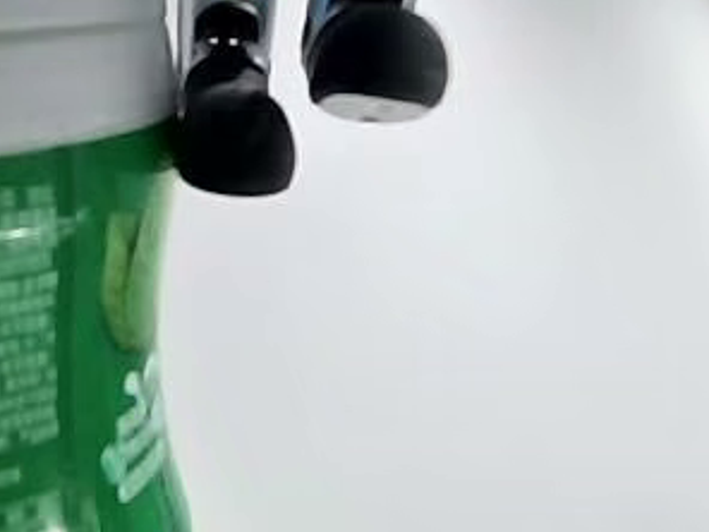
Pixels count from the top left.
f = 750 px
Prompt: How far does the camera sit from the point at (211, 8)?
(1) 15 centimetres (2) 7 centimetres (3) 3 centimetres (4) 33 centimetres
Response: 1

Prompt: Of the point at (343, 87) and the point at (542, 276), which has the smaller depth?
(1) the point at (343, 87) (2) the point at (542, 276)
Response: 1

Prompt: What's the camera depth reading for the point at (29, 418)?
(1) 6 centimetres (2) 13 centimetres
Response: 2

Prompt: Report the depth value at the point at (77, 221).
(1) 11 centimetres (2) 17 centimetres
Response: 1

